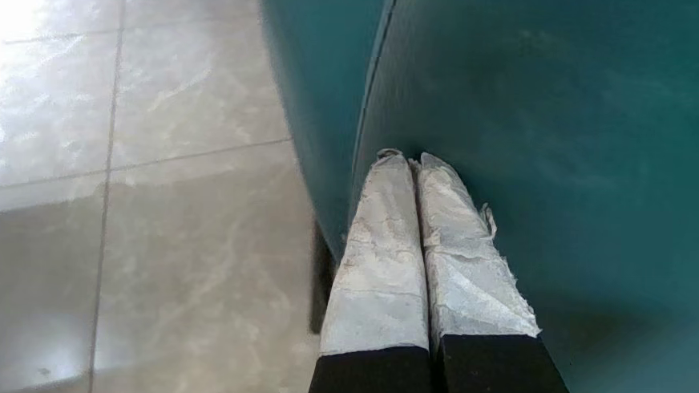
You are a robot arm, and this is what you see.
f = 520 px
depth of the point at (76, 245)
Answer:
About 37.3 inches
What depth does the camera see the point at (196, 22) at?
Answer:
About 58.3 inches
what is the distance from camera to the point at (193, 145) minus the distance to the point at (24, 316)
Answer:
About 11.1 inches
Report the depth value at the point at (237, 113).
Answer:
About 47.5 inches
Of the point at (243, 334) and the point at (114, 112), which one is farther from the camera?
Answer:
The point at (114, 112)
Based on this photo, what's the distance between the point at (76, 245) and the point at (114, 112)?
Answer:
About 14.9 inches
